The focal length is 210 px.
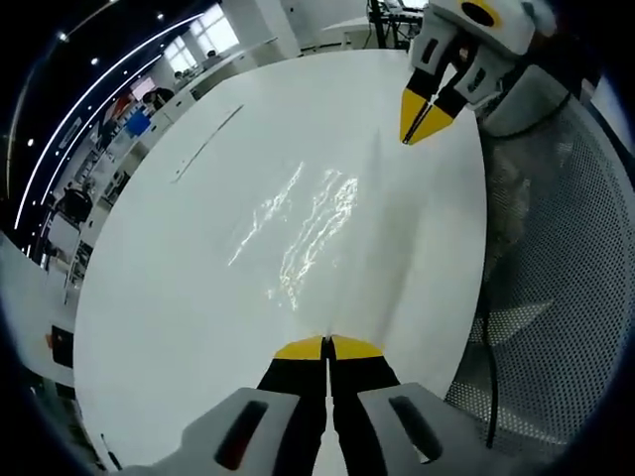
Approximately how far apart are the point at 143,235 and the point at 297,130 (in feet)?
1.42

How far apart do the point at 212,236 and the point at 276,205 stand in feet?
0.36

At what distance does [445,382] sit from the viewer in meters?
0.13

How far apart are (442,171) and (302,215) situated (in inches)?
7.35

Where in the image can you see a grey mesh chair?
(555, 297)

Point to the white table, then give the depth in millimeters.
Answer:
[179,297], 252 millimeters

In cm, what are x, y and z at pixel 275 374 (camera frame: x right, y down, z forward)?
(-2.1, 5.7, 7.6)

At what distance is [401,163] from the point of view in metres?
0.25

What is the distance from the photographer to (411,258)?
7.50 inches

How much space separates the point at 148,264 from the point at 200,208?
0.580ft

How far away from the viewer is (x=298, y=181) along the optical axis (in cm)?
27.8

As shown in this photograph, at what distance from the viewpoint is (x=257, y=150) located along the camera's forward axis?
1.125 feet

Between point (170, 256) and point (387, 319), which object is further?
point (170, 256)

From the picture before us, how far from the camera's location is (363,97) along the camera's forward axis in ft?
1.12

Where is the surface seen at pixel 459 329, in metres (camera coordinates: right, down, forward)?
(0.122, 0.078, 0.146)

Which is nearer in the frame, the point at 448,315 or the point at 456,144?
the point at 448,315

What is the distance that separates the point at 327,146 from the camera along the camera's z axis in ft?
0.97

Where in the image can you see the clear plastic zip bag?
(309, 226)

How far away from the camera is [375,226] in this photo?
0.711 feet

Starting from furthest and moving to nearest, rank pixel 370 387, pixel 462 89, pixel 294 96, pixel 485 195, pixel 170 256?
pixel 294 96, pixel 170 256, pixel 485 195, pixel 462 89, pixel 370 387
